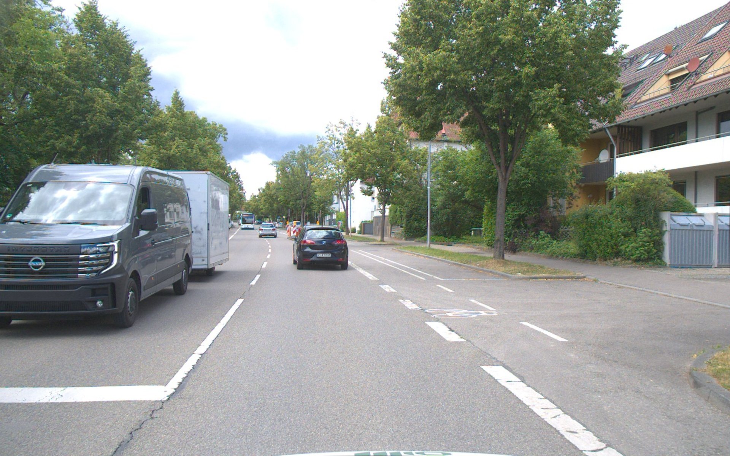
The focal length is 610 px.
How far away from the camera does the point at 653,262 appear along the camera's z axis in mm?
19200

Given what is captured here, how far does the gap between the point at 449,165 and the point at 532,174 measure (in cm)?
499

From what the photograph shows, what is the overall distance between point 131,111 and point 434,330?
26524 millimetres

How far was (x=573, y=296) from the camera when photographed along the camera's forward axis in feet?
44.2

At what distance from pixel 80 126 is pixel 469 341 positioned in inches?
1069

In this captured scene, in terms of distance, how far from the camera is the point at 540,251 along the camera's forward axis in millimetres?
26354

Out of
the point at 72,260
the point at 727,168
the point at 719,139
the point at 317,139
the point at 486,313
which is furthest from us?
the point at 317,139

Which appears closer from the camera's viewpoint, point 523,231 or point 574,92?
point 574,92

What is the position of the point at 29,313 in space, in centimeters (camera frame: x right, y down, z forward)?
(-471, 117, 847)

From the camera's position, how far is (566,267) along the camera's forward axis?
2007 cm

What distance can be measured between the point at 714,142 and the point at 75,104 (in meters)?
29.5

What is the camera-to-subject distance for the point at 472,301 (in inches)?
493

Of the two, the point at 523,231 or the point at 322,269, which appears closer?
the point at 322,269

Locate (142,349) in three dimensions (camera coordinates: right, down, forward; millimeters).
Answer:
(-2841, 1488, 7642)

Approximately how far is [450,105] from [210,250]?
27.9 ft

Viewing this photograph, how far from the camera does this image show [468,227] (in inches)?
2095

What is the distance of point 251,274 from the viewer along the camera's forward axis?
753 inches

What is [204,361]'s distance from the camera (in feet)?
23.1

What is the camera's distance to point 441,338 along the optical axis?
841 cm

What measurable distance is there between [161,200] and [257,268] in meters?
10.9

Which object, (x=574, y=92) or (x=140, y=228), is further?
(x=574, y=92)

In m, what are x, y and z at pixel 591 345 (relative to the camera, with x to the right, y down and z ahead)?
(2.87, 1.51, 7.97)

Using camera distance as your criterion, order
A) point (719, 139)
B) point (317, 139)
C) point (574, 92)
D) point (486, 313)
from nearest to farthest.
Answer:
1. point (486, 313)
2. point (574, 92)
3. point (719, 139)
4. point (317, 139)
